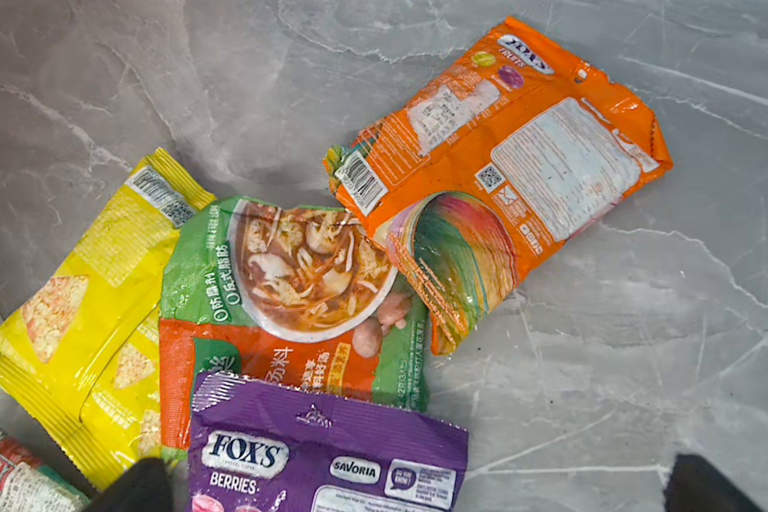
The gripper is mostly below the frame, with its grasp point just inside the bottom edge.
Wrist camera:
Identify whether the orange packet is left or right of the gripper in the image.
With the gripper as reference, the orange packet sits to the right.
i need the depth for the orange packet
Roughly is fine.
The depth of the orange packet is 0.27 m.
